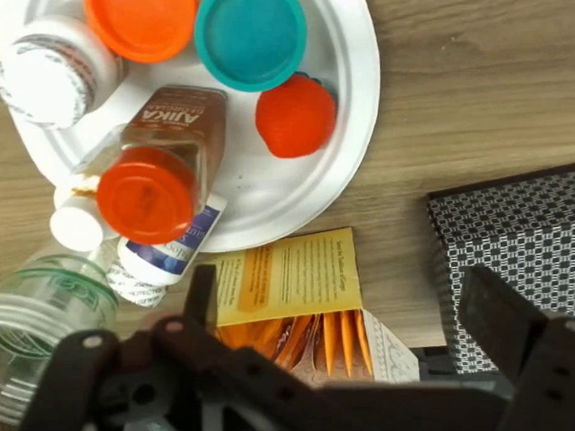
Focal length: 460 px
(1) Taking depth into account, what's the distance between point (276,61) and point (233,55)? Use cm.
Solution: 2.0
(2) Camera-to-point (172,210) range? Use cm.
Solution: 19.7
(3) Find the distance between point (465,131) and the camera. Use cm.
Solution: 28.7
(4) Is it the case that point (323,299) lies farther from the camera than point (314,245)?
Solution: no
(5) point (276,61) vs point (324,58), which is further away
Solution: point (324,58)
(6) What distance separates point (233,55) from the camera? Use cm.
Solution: 21.2
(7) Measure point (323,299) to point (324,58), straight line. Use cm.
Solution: 13.8
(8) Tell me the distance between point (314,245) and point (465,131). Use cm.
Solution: 11.9
